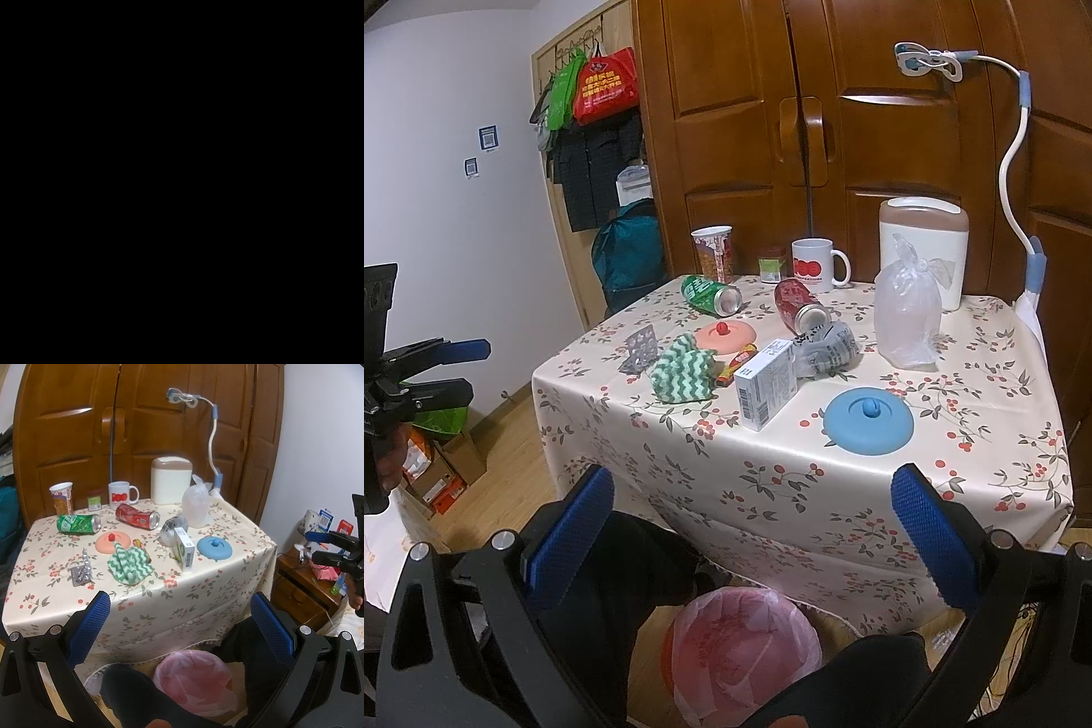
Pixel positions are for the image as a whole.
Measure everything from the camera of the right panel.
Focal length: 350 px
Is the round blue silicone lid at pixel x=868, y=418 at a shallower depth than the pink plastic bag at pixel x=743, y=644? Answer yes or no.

Yes.

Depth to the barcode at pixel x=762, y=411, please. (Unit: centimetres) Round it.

About 38 centimetres.

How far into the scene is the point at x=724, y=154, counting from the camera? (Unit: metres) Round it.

About 0.74 metres.

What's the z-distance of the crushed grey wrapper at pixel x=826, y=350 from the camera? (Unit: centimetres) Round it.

About 42 centimetres.

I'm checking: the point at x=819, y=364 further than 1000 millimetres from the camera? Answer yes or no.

No.

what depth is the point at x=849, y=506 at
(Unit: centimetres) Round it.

About 35 centimetres.

